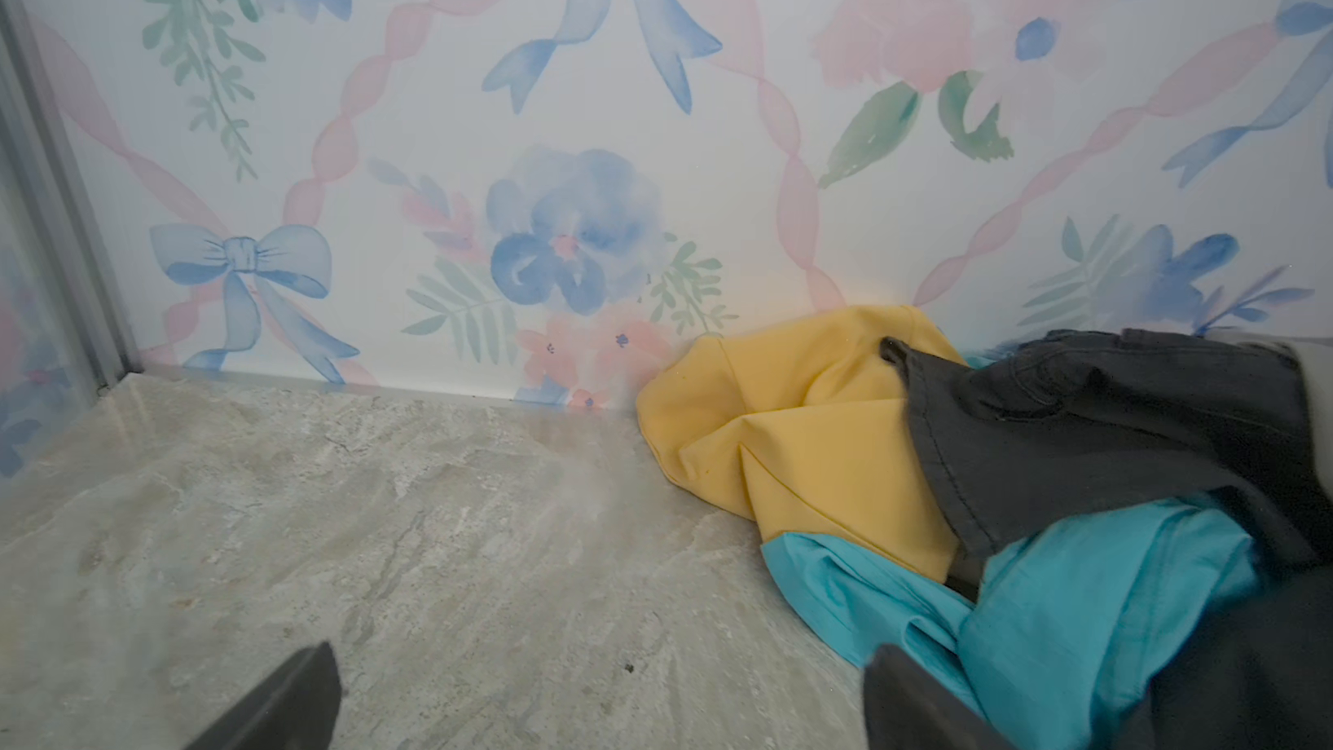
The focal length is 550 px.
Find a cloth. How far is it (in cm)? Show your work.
Pixel: (771, 421)
Opposite edges: (646, 439), (911, 444)
Size in the image = √((911 − 646)² + (444 − 439)²) = 265 px
True size ≈ 20.4 cm
Depth = focal length × true size ÷ size in the image = 550 × 20.4 ÷ 265 = 42.3 cm
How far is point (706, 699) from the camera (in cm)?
31.5
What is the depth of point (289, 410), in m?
0.456
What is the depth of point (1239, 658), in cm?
27.4
